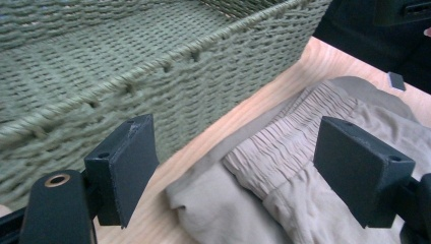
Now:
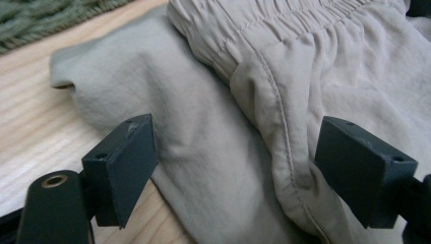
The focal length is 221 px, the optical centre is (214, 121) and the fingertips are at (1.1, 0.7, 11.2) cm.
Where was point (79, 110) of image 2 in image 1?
[183, 220]
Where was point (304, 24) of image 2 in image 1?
[298, 163]
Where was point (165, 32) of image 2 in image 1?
[223, 171]
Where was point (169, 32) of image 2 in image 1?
[225, 171]
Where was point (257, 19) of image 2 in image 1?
[274, 168]
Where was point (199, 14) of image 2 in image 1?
[243, 168]
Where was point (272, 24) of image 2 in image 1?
[282, 170]
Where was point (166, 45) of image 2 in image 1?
[225, 180]
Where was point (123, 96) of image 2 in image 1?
[207, 214]
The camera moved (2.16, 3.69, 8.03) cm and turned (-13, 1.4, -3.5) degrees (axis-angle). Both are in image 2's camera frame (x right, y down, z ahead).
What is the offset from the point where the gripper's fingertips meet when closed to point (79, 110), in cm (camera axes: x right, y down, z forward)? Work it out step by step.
Same point in image 1: (183, 220)
Lens distortion: small
With the camera's turn undone = (183, 220) rotated by (13, -1.4, 3.5) degrees = (176, 163)
Disparity in x = 176 - 79 = 97 px
Pixels from centre = 176 - 214 = -38 px
Depth = (focal length × move right - pixels from centre × move ahead) / disparity = (221 × 2.16 - (-38) × 8.03) / 97 = (477.36 - (-305.14)) / 97 = 782.5 / 97 = 8.1 cm
Right of the camera = (x - centre x) × depth / focal length = (79 - 214) × 8.1 / 221 = -4.9 cm
Down from the camera = (y - centre y) × depth / focal length = (110 - 121) × 8.1 / 221 = -0.4 cm
From the fingertips = (right, down, depth) - fingertips = (-4.9, -0.4, 8.1) - (1.1, 0.7, 11.2) = (-6.0, -1.1, -3.1) cm
Between the fingers? no
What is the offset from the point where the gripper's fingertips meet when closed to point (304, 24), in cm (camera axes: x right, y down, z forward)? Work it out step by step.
Same point in image 1: (298, 163)
Lens distortion: small
With the camera's turn undone = (298, 163) rotated by (13, -1.4, 3.5) degrees = (289, 117)
Disparity in y = 117 - 24 = 93 px
Pixels from centre = 117 - 121 = -4 px
Depth = (focal length × move down - pixels from centre × move ahead) / disparity = (221 × 3.69 - (-4) × 8.03) / 93 = (815.49 - (-32.12)) / 93 = 847.61 / 93 = 9.1 cm
Right of the camera = (x - centre x) × depth / focal length = (304 - 214) × 9.1 / 221 = 3.7 cm
Down from the camera = (y - centre y) × depth / focal length = (24 - 121) × 9.1 / 221 = -4.0 cm
From the fingertips = (right, down, depth) - fingertips = (3.7, -4.0, 9.1) - (1.1, 0.7, 11.2) = (2.6, -4.7, -2.1) cm
Between the fingers? no
